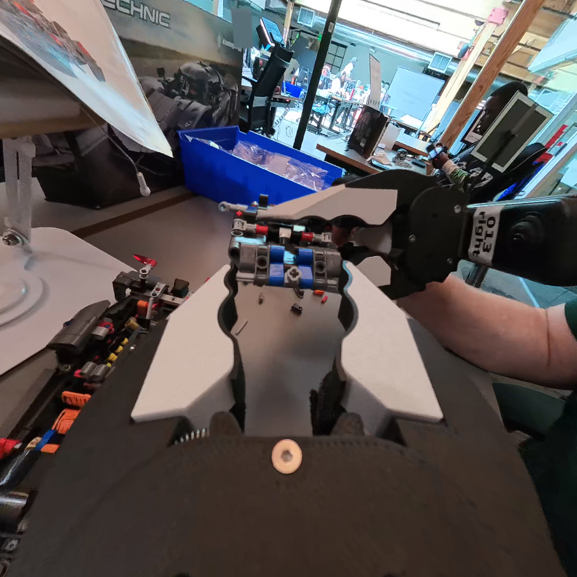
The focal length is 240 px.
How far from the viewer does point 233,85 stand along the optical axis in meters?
0.517

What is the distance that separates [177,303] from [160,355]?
0.200 metres

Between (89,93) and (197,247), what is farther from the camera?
(197,247)

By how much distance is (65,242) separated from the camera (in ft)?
0.995

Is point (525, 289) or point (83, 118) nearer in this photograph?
point (83, 118)

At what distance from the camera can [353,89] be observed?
466.1 cm

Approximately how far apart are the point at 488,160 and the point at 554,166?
8.881 feet

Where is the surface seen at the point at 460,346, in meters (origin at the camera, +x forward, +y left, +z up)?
(0.332, -0.235, -0.079)

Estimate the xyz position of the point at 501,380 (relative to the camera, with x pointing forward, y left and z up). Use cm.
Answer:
(89.1, -78.4, -34.0)

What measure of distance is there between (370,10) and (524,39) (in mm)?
2712

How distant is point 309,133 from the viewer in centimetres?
447.8

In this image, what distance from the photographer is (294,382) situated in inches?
10.12

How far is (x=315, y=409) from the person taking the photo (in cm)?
23.7

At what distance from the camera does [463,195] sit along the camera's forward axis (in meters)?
0.182

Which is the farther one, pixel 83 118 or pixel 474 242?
pixel 83 118

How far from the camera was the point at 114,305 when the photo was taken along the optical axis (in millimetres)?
252

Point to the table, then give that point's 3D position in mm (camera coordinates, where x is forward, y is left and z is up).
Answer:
[187, 237], at (385, 161, 81)

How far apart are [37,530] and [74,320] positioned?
198 millimetres
